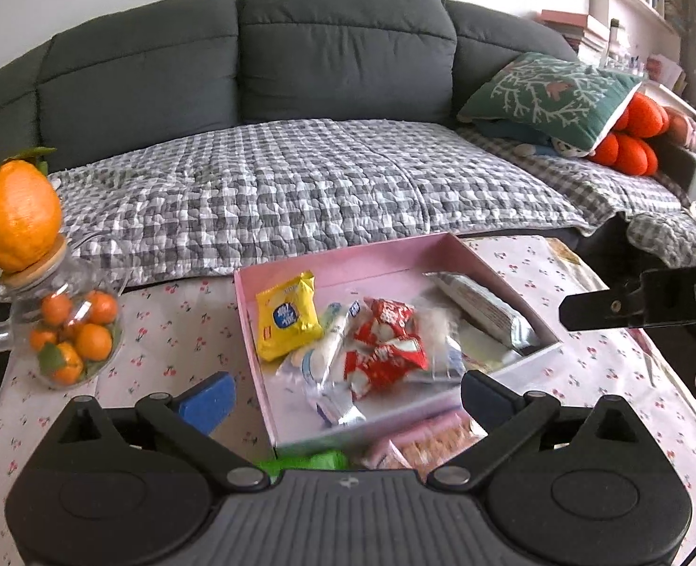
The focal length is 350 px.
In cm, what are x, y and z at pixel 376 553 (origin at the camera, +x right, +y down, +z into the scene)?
(0.4, 4.0, 4.1)

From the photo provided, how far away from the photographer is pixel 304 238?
0.395 metres

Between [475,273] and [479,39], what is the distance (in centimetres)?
88.4

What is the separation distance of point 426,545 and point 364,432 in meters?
0.176

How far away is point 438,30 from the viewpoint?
0.766m

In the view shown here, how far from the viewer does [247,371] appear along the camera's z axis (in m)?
0.291

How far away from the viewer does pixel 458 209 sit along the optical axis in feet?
1.484

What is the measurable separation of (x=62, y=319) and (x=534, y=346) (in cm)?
43.8

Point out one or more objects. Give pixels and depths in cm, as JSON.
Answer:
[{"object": "silver-wrapped bar", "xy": [483, 309], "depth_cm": 30.4}, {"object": "yellow packet", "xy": [287, 316], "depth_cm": 30.0}, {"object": "dark grey sofa", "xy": [341, 52], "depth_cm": 71.5}, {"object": "checked quilt", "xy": [304, 184], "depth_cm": 43.1}]

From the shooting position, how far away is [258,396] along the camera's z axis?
21.8 centimetres

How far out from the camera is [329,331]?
292mm

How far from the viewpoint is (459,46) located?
0.807 m

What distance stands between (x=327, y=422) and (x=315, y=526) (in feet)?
0.662

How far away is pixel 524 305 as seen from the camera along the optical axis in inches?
11.83

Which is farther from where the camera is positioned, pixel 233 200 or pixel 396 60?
pixel 396 60

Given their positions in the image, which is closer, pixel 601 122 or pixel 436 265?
pixel 436 265

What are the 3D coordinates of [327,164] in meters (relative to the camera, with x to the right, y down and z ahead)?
(-0.029, -0.172, 0.490)

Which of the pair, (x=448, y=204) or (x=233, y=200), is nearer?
(x=233, y=200)
